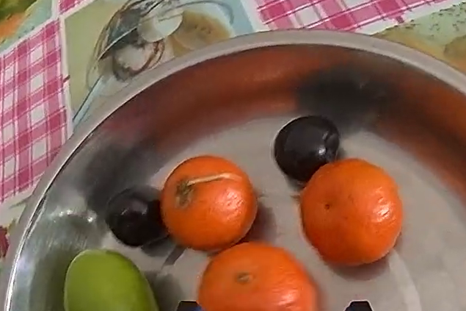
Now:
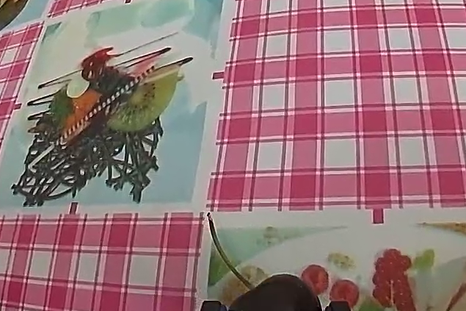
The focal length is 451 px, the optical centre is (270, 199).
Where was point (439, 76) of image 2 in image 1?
[24, 114]
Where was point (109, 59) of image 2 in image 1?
out of view
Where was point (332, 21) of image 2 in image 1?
out of view
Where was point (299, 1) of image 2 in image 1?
out of view
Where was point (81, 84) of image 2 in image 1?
out of view
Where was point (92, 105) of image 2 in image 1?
out of view
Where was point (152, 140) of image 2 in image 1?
out of view
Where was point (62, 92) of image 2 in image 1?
out of view
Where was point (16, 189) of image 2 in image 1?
out of view
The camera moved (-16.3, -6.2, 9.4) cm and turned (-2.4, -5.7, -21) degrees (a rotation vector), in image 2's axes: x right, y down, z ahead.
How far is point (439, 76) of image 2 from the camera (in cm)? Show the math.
In image 1: (24, 114)
Lens distortion: too large to triangulate
Estimated depth ≈ 16.0 cm
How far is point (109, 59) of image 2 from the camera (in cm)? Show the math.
In image 1: out of view, so can't triangulate
Estimated depth ≈ 20.4 cm
